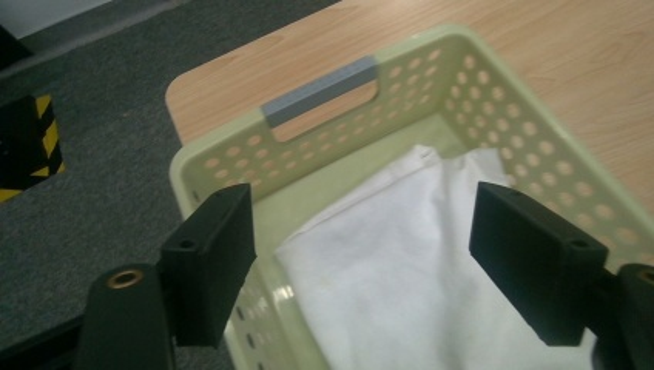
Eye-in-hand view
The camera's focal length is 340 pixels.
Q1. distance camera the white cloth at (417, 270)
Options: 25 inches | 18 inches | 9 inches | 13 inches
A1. 9 inches

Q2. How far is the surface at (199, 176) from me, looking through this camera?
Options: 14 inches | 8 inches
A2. 8 inches

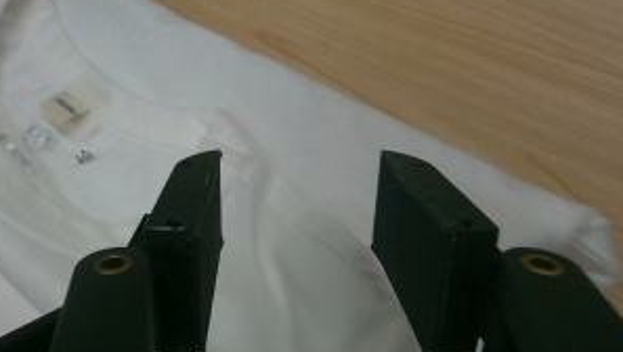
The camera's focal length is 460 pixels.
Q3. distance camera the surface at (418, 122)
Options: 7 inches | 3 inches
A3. 7 inches

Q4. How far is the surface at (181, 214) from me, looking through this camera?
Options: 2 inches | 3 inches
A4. 3 inches

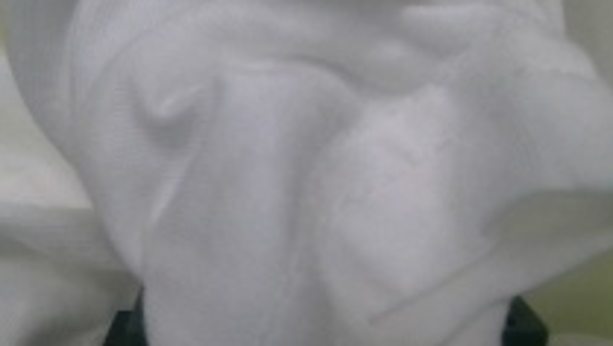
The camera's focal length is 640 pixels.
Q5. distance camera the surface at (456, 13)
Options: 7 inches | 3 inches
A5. 3 inches

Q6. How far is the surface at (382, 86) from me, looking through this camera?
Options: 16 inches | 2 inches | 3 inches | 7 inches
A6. 3 inches

